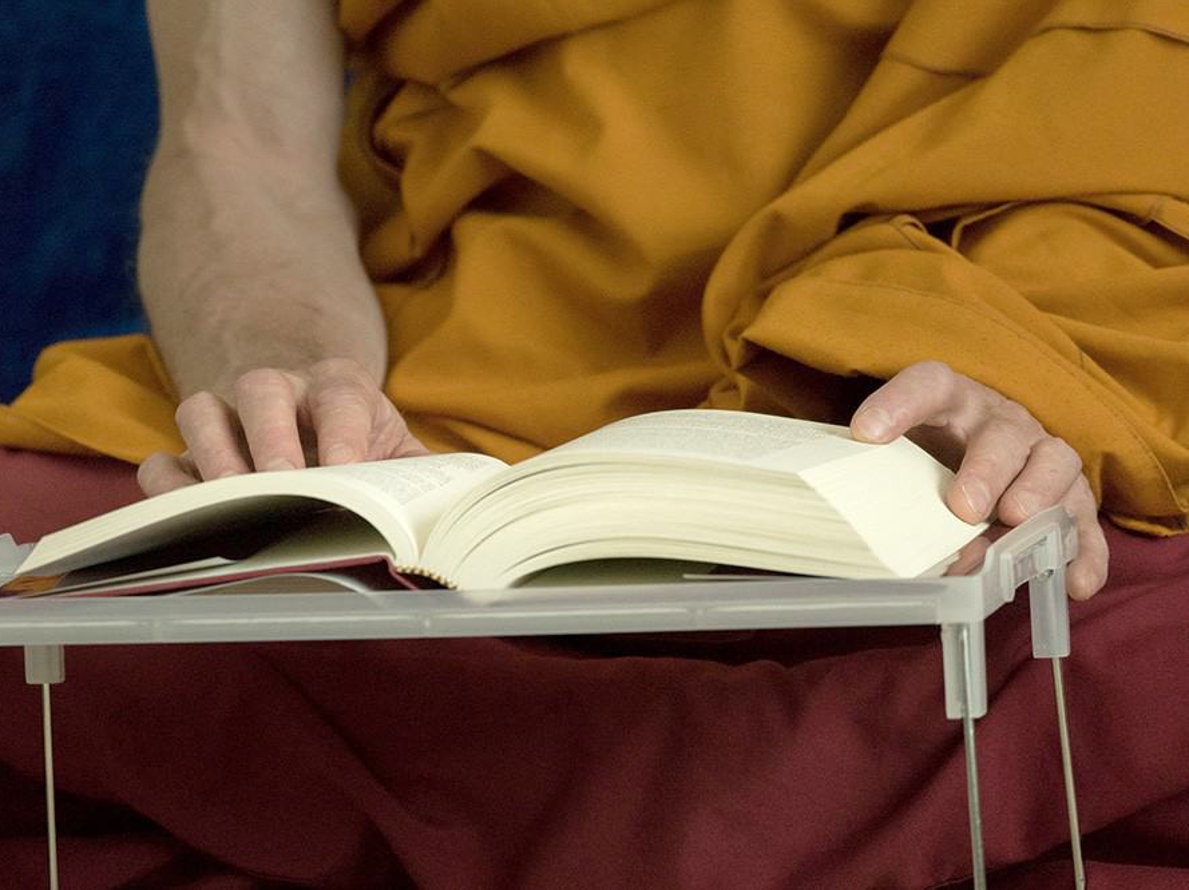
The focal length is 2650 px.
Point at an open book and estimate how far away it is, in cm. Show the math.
Position in the image: (534, 517)
Opposite edges: (32, 551), (948, 477)
Apparent size = √((948 − 32)² + (551 − 477)²) = 919 px
True size ≈ 29.0 cm
Distance = focal length × true size / apparent size = 2650 × 29.0 / 919 = 83.6 cm
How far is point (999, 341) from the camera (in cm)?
105.6
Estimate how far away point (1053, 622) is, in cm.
90.2
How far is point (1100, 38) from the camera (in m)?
1.136
